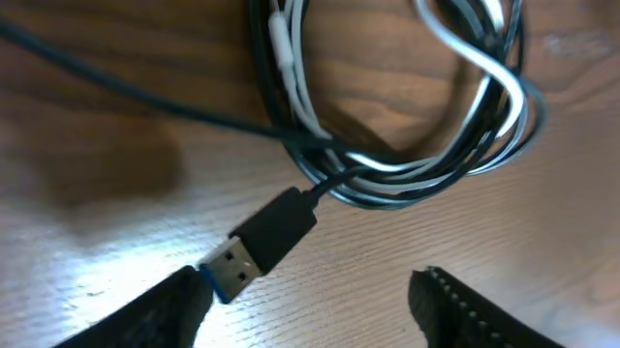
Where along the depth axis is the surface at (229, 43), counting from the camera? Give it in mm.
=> It's about 118 millimetres away.
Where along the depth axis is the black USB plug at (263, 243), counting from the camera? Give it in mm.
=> It's about 89 millimetres away.
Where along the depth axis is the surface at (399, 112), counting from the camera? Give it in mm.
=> It's about 163 millimetres away.
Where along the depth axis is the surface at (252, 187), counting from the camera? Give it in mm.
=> It's about 135 millimetres away.
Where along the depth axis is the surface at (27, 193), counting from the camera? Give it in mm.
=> It's about 100 millimetres away.
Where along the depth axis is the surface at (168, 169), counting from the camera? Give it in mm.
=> It's about 117 millimetres away.
